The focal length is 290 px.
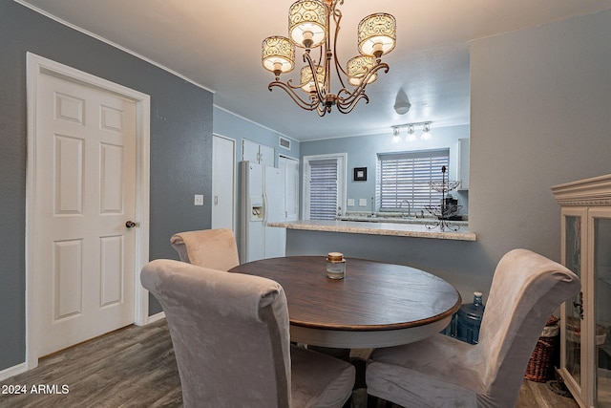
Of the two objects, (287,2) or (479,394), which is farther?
(287,2)

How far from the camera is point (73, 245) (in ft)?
7.00

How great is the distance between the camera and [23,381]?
1723mm

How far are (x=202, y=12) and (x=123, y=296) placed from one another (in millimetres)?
2299

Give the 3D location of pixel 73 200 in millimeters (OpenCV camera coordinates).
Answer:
(-1711, -28, 2127)

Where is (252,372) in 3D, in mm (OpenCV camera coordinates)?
(-147, 466, 799)

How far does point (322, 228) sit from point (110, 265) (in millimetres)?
1784

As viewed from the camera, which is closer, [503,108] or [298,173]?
[503,108]

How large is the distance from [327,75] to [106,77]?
179cm

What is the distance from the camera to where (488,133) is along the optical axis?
2.15 m

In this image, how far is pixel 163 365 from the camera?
1931 mm

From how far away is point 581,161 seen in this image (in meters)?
1.90

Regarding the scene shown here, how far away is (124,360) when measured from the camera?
197 cm

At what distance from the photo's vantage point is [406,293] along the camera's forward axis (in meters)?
1.28

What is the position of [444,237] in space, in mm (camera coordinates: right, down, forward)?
(1007, 242, 2086)

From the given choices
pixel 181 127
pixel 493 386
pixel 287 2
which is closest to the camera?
pixel 493 386

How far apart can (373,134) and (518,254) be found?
4.06 metres

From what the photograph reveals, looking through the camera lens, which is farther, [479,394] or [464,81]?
[464,81]

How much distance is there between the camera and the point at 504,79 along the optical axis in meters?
2.10

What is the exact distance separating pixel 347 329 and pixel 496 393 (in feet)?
1.86

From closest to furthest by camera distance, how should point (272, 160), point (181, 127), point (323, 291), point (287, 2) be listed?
point (323, 291) < point (287, 2) < point (181, 127) < point (272, 160)

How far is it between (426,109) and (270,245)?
294 cm

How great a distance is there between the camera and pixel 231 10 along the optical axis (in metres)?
1.84
